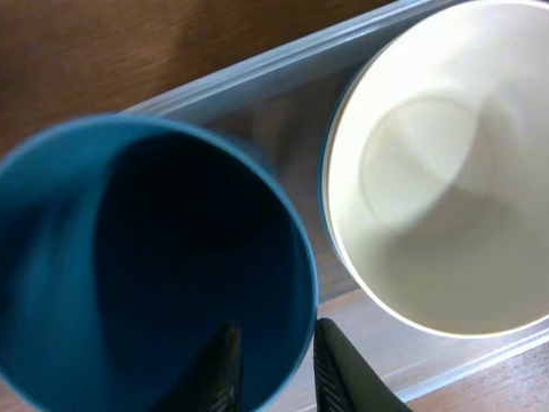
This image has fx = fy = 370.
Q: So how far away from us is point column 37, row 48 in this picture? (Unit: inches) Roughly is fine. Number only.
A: 9
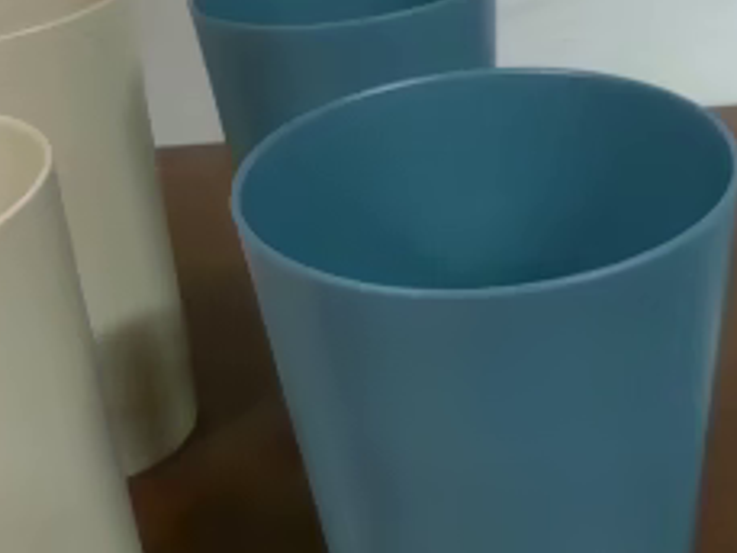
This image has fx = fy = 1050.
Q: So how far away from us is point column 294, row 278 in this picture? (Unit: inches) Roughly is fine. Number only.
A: 7
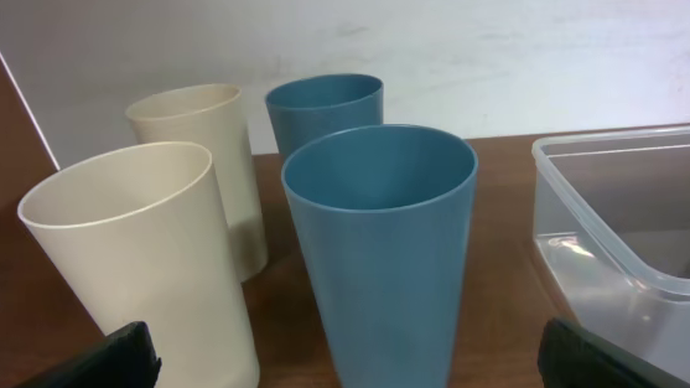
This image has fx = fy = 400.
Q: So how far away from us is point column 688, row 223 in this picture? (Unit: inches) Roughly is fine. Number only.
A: 14
